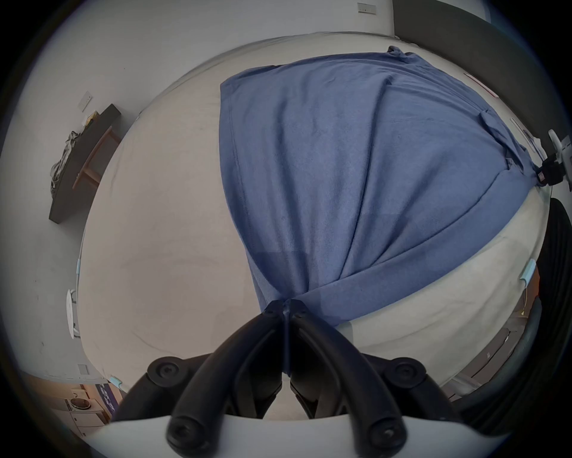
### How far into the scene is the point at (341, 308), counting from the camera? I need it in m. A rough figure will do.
0.11 m

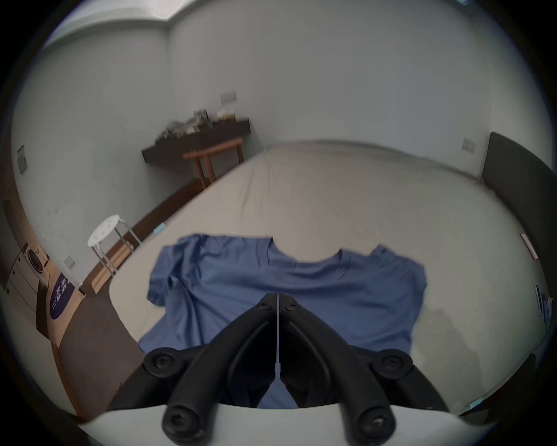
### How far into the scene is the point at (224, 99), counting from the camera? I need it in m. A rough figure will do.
1.22 m

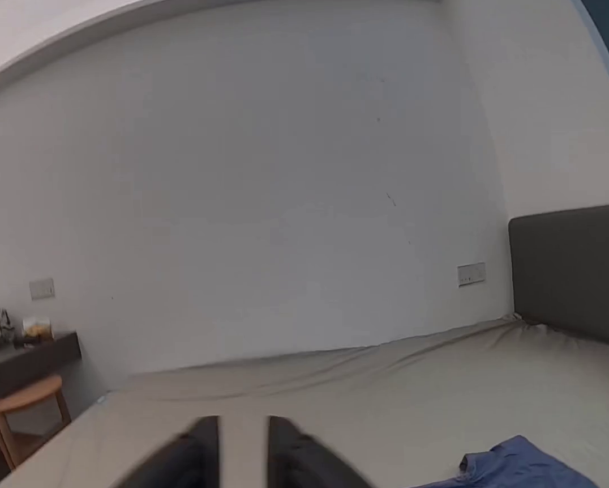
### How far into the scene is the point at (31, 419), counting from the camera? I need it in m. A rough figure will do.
1.19 m

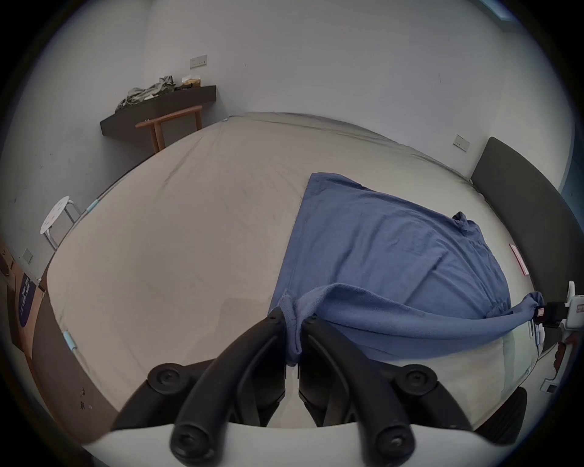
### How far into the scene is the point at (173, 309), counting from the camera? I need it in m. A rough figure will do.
0.18 m

